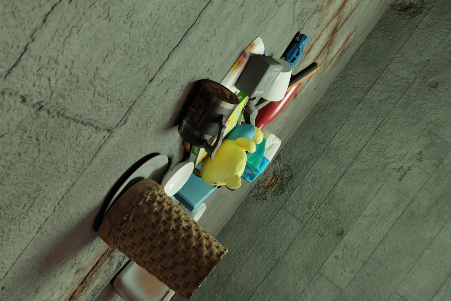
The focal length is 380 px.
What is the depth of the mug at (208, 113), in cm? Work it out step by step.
Opposite edges: (221, 84), (193, 146)
Real size: about 12.7 cm
Size in the image = sqrt((221 - 193)^2 + (146 - 84)^2) = 68 px
Distance = focal length * real size / size in the image = 380 * 12.7 / 68 = 71.0 cm
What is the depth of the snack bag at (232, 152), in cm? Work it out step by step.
Opposite edges: (246, 124), (218, 185)
Real size: about 21.3 cm
Size in the image = sqrt((246 - 218)^2 + (185 - 124)^2) = 67 px
Distance = focal length * real size / size in the image = 380 * 21.3 / 67 = 120.8 cm
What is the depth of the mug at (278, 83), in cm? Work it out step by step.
Opposite edges: (284, 60), (270, 101)
Real size: about 11.8 cm
Size in the image = sqrt((284 - 270)^2 + (101 - 60)^2) = 43 px
Distance = focal length * real size / size in the image = 380 * 11.8 / 43 = 104.3 cm
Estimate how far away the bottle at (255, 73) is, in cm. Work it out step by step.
Opposite edges: (270, 56), (246, 95)
Real size: about 10.7 cm
Size in the image = sqrt((270 - 246)^2 + (95 - 56)^2) = 46 px
Distance = focal length * real size / size in the image = 380 * 10.7 / 46 = 88.4 cm
